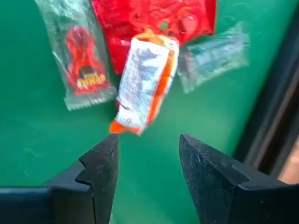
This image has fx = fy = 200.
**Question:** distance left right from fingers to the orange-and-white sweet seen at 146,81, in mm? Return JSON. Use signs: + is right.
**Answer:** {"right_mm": -2}

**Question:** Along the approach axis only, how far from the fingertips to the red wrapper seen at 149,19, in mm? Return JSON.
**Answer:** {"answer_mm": 60}

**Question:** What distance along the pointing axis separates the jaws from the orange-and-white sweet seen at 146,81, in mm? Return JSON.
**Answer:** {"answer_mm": 52}

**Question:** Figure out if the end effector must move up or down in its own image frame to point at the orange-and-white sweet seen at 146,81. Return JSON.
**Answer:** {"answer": "up"}

